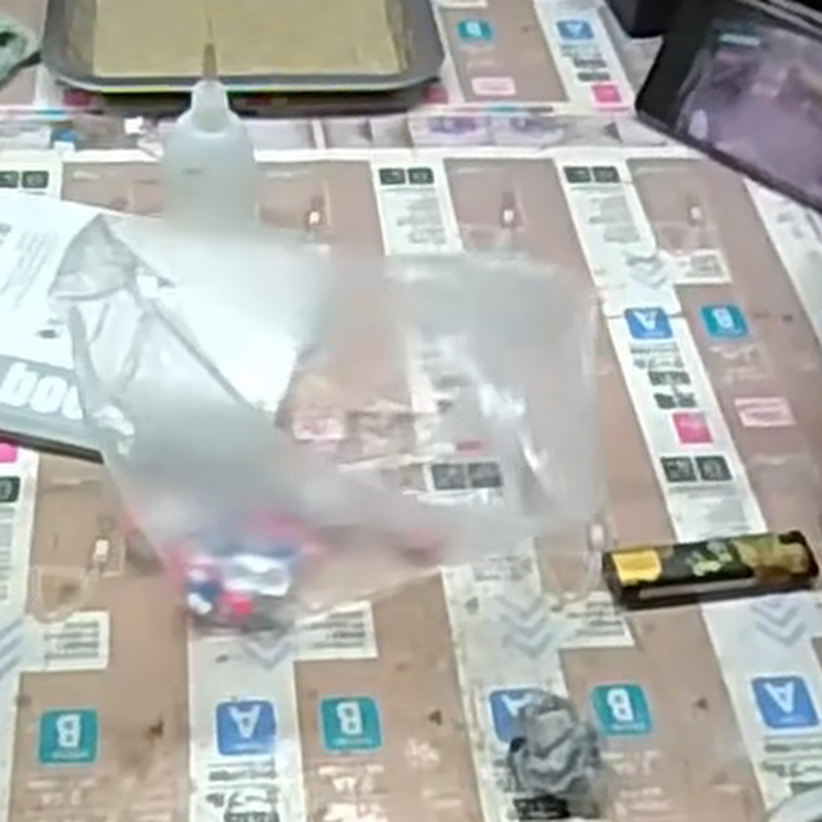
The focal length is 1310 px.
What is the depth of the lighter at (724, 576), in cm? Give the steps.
Opposite edges: (604, 581), (816, 559)
Physical size ≈ 8.1 cm
Size in the image = √((816 − 604)² + (581 − 559)²) = 213 px
Depth = focal length × physical size / size in the image = 1310 × 8.1 / 213 = 49.8 cm
